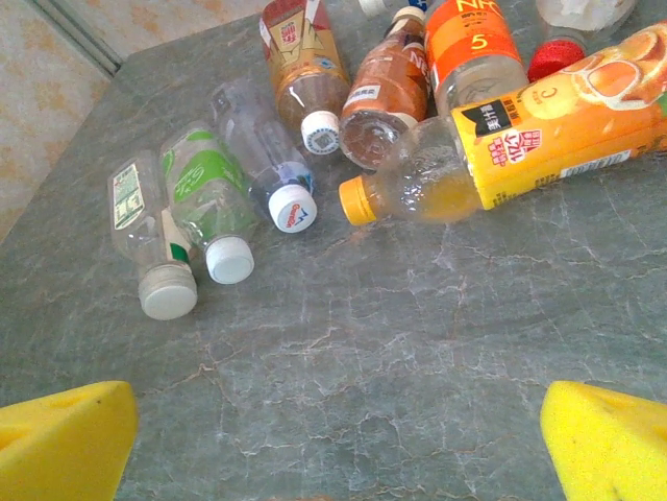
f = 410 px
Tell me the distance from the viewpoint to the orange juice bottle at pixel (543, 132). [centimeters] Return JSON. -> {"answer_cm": 20.7}
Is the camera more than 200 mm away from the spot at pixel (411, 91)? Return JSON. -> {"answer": true}
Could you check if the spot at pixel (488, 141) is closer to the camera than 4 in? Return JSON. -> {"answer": false}
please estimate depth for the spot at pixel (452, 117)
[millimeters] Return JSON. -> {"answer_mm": 227}
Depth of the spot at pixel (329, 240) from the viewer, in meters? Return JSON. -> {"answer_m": 0.304}
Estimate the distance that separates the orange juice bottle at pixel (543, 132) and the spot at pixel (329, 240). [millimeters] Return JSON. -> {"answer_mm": 157}
